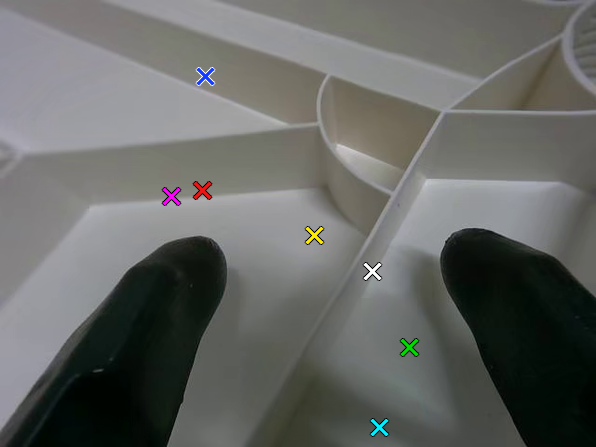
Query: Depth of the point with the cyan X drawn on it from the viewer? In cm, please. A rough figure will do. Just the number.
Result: 9
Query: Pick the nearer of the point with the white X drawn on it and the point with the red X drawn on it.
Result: point with the white X drawn on it
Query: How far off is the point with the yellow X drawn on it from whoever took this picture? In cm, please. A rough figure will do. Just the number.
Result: 13
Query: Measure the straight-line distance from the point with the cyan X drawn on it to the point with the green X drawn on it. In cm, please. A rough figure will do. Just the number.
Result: 2
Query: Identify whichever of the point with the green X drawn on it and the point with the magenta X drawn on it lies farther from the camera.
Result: point with the magenta X drawn on it
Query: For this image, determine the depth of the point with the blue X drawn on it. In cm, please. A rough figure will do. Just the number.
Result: 18
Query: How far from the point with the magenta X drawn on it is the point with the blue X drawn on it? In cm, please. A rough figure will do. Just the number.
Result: 6
